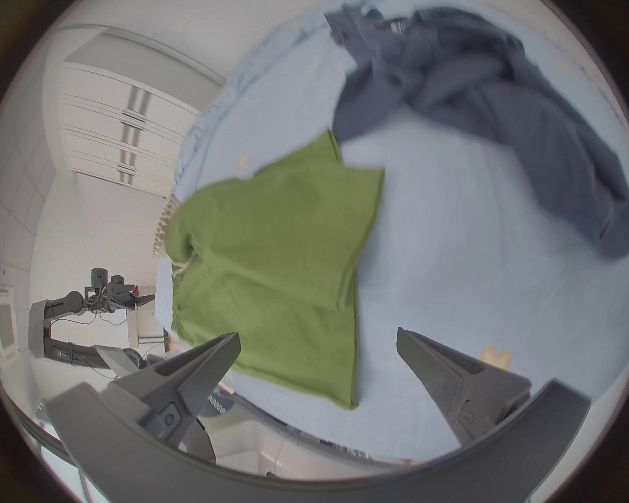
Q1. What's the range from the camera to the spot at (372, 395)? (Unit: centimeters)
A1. 11 cm

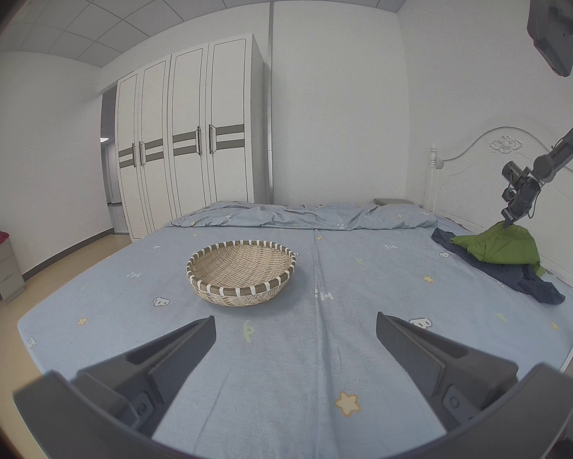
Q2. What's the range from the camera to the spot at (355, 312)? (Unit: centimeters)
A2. 34 cm

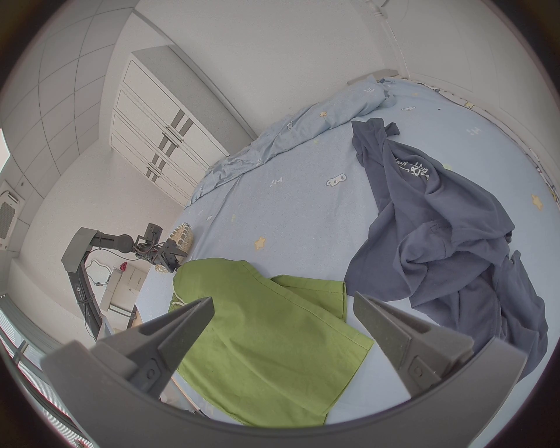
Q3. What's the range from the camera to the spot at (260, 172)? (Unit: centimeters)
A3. 65 cm

